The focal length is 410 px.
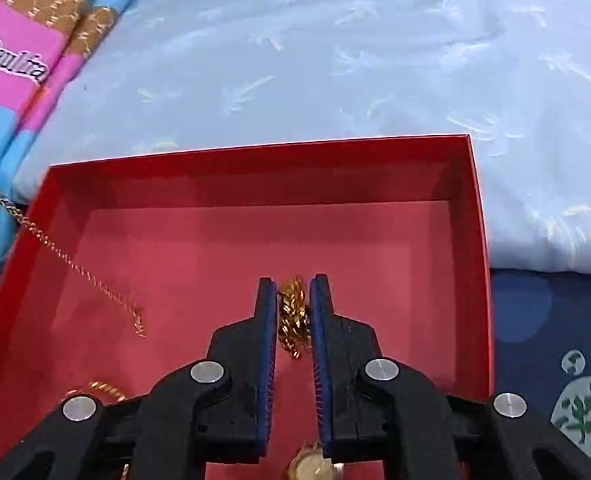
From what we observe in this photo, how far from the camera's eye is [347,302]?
0.192m

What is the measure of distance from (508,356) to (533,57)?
0.223m

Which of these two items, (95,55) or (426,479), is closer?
(426,479)

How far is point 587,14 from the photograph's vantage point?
0.285 meters

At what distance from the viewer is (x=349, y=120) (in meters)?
0.257

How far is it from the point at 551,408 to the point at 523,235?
0.088 meters

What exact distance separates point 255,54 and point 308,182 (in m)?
0.189

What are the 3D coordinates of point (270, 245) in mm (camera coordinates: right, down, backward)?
(-13, 3, -216)

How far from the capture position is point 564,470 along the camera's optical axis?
2.07 inches

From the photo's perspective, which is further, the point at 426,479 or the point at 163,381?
the point at 163,381

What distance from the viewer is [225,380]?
0.262 ft

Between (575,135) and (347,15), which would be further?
(347,15)

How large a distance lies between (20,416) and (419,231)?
251mm

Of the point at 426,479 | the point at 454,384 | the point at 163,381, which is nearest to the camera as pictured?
the point at 426,479

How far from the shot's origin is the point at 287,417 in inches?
6.81

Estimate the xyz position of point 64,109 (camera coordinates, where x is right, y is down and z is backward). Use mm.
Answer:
(-234, -125, -355)

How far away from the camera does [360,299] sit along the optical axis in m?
0.191

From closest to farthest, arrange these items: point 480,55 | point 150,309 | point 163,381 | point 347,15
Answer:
point 163,381
point 150,309
point 480,55
point 347,15

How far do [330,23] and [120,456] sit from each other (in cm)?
37.2

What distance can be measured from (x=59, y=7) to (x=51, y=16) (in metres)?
0.018

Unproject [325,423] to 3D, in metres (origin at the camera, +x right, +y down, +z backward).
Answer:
(0.006, 0.036, -0.075)

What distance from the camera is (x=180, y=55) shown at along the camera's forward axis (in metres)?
0.356

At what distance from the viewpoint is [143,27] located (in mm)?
438
